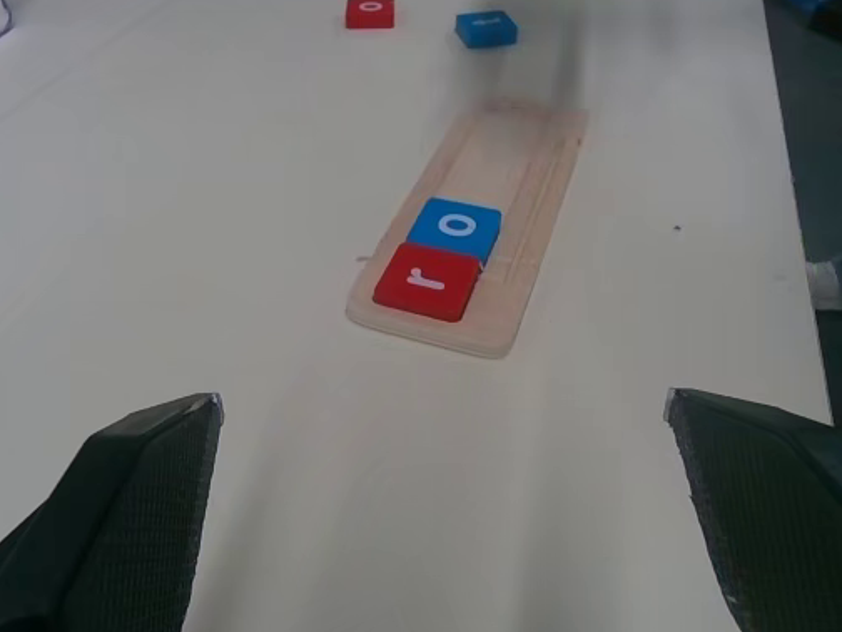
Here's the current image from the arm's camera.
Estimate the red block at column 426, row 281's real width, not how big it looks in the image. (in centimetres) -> About 3.1 centimetres
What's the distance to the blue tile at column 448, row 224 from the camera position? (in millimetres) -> About 239 millimetres
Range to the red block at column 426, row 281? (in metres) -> About 0.219 metres
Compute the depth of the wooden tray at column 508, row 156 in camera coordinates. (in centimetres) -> About 28.1 centimetres
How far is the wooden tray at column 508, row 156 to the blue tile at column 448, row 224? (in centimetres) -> About 6.3 centimetres
